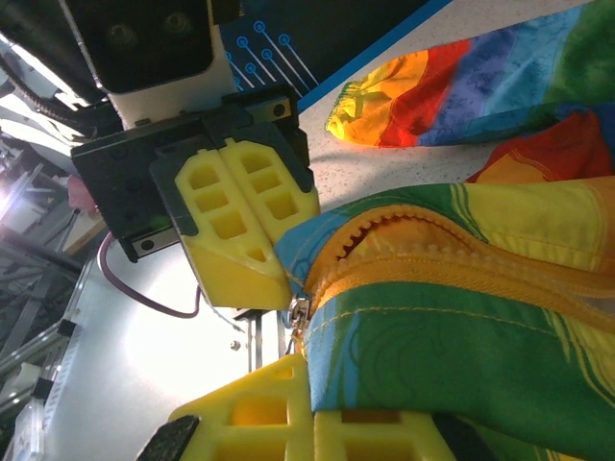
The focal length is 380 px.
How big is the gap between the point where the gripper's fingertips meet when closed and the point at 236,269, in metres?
0.045

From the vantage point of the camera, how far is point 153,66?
13.2 cm

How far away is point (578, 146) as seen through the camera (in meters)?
0.253

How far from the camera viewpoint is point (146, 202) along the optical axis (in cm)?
16.6

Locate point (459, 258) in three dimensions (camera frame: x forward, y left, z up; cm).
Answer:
(8.3, -3.4, -0.5)

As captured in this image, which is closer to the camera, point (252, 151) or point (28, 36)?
point (252, 151)

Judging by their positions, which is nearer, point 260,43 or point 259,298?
point 259,298

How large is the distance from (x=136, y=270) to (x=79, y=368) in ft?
0.595

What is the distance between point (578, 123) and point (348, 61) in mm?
464

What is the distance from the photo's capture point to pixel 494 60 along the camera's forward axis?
40.3cm

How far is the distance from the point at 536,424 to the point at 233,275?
0.294 feet

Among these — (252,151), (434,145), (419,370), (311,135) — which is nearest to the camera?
(419,370)

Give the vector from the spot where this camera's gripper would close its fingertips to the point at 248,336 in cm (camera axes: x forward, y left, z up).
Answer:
(30.9, 6.6, -7.5)

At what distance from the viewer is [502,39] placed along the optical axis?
407 millimetres

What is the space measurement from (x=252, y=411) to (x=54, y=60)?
200 mm

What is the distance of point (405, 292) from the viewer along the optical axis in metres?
0.076

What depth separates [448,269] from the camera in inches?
3.21

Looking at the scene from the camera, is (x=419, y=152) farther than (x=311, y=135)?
No

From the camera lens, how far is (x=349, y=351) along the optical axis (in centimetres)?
6.8

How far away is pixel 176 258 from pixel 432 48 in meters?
0.482

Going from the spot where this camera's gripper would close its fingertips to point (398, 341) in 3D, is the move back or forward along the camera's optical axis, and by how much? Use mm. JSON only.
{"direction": "back", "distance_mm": 25}

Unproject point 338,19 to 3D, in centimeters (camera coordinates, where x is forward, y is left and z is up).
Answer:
(59.7, -4.8, 34.3)

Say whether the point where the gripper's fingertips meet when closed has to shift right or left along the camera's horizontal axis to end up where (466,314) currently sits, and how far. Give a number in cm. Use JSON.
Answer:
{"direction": "right", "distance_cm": 3.0}

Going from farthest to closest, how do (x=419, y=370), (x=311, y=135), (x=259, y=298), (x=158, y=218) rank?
(x=311, y=135) → (x=158, y=218) → (x=259, y=298) → (x=419, y=370)

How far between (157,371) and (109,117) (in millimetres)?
364

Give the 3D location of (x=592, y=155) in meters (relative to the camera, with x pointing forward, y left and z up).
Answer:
(0.252, -0.192, 0.054)

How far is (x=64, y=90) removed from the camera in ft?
0.653
